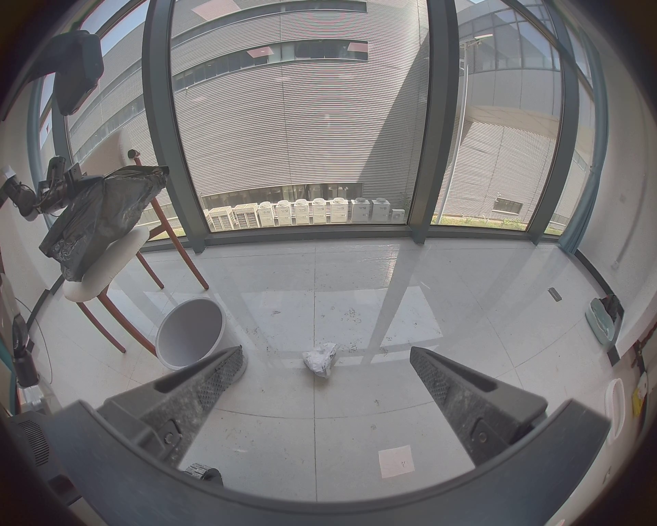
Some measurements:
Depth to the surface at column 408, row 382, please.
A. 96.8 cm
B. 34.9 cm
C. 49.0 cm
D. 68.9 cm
C
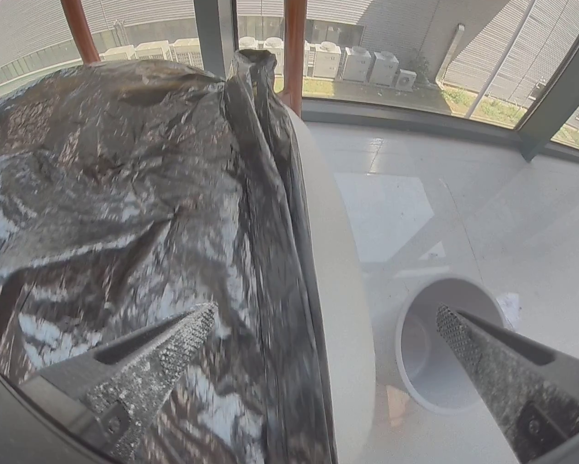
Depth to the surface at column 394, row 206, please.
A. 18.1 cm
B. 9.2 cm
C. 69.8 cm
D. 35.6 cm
C
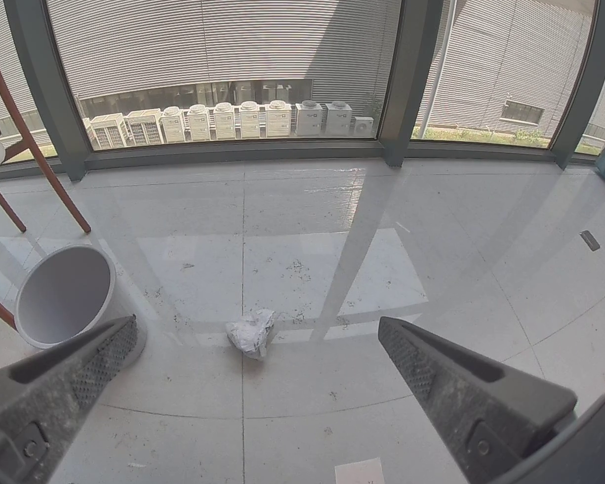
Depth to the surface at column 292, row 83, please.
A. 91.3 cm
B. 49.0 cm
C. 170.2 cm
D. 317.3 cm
A
